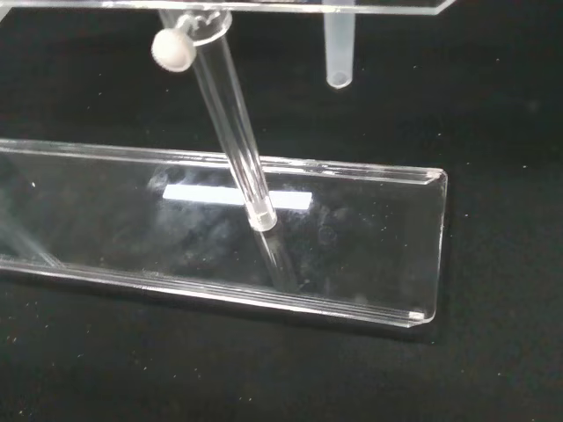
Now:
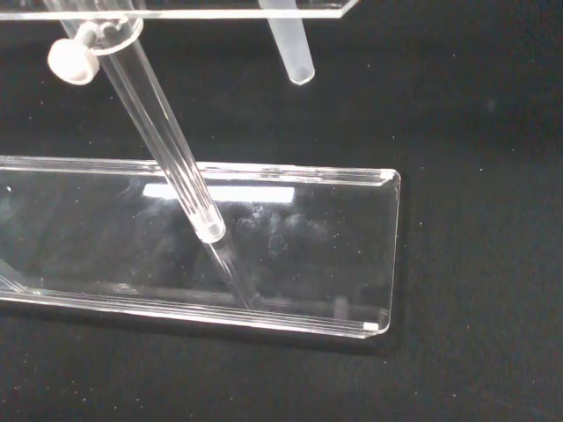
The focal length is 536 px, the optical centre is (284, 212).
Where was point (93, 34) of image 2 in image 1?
[190, 25]
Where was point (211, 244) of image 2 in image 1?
[262, 233]
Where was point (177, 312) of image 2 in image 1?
[229, 295]
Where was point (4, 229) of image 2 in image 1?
[66, 211]
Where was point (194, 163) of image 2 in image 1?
[257, 153]
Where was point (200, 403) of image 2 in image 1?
[251, 378]
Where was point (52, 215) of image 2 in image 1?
[111, 200]
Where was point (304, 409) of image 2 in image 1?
[352, 389]
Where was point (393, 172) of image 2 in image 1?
[440, 172]
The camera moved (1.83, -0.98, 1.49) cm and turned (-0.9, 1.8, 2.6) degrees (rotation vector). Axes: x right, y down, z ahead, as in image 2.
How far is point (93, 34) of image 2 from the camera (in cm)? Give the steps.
Match in image 1: (190, 25)
Lens distortion: small
Corrected for the turn = (190, 25) rotated by (0.9, -1.8, -2.6) degrees = (163, 19)
Parallax in x = 163 - 93 = 70 px
Pixels from centre = 163 - 284 = -121 px
Depth = (focal length * move right - pixels from centre * move ahead) / parallax = (536 * 1.83 - (-121) * 1.49) / 70 = (980.88 - (-180.29)) / 70 = 1161.17 / 70 = 16.6 cm
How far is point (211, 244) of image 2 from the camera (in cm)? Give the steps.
Match in image 1: (262, 233)
Lens distortion: small
Corrected for the turn = (262, 233) rotated by (0.9, -1.8, -2.6) degrees = (246, 226)
Parallax in x = 246 - 211 = 35 px
Pixels from centre = 246 - 284 = -38 px
Depth = (focal length * move right - pixels from centre * move ahead) / parallax = (536 * 1.83 - (-38) * 1.49) / 35 = (980.88 - (-56.62)) / 35 = 1037.5 / 35 = 29.6 cm
